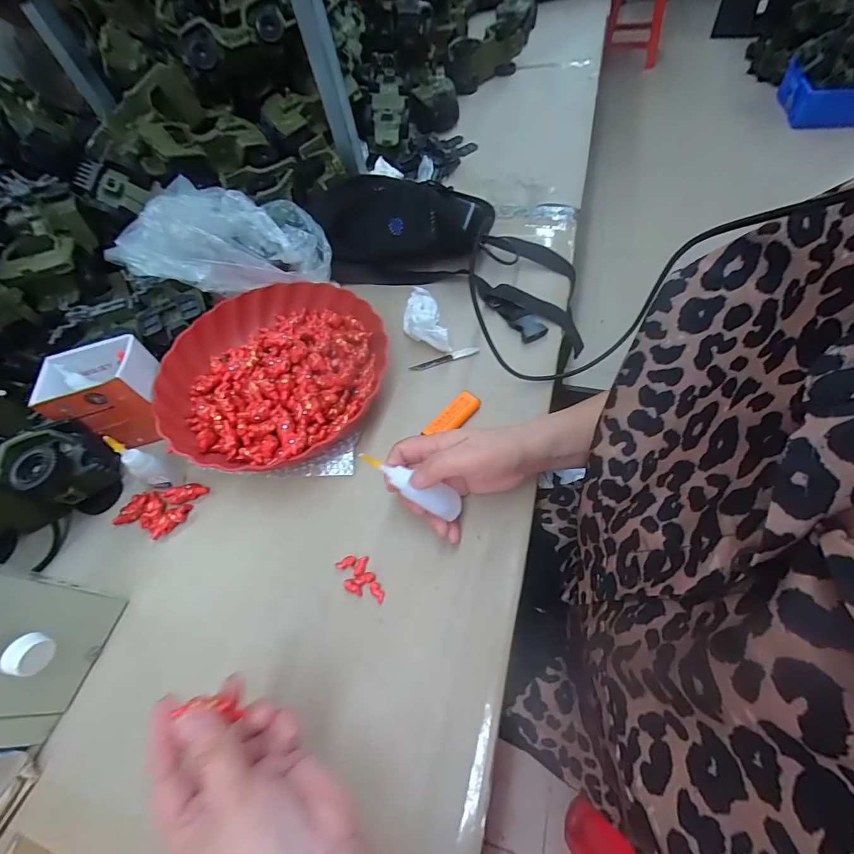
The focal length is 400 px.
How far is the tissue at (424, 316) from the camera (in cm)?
48.8
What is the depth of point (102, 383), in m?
0.397
